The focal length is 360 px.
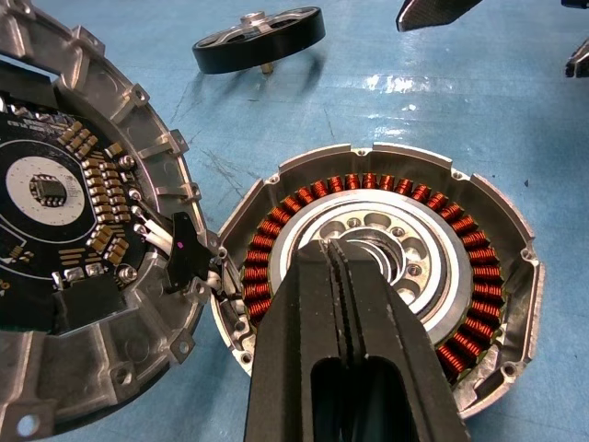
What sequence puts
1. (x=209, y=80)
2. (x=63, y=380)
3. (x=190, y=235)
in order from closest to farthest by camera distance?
1. (x=63, y=380)
2. (x=190, y=235)
3. (x=209, y=80)

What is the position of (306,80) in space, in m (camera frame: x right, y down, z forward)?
(0.008, -0.093, 0.233)

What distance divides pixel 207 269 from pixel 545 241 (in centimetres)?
12.8

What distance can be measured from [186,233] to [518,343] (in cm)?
9.2

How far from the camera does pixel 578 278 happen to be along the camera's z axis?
0.423ft

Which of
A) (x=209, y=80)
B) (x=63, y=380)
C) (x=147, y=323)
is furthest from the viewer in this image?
(x=209, y=80)

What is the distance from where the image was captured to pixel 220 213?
6.59 inches

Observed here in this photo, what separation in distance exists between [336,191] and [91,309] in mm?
87

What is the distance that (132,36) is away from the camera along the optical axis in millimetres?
314

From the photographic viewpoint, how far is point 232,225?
0.121 metres

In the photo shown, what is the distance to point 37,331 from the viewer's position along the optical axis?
6.5cm

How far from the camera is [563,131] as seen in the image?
17.7 cm

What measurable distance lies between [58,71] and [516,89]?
8.68 inches

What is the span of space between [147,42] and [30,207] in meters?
0.281

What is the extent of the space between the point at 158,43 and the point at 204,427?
0.295 meters

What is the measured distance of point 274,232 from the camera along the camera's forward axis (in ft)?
0.408

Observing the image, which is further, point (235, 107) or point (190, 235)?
point (235, 107)

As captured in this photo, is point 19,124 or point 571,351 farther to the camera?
point 571,351

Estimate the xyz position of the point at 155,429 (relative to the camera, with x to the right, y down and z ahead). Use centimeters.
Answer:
(-4.4, 6.5, 11.3)

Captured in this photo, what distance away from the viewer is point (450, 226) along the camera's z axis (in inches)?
4.58

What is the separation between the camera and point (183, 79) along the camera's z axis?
0.828ft

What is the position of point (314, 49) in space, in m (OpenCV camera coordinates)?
(0.015, -0.126, 0.259)

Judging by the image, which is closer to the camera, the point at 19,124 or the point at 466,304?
the point at 19,124
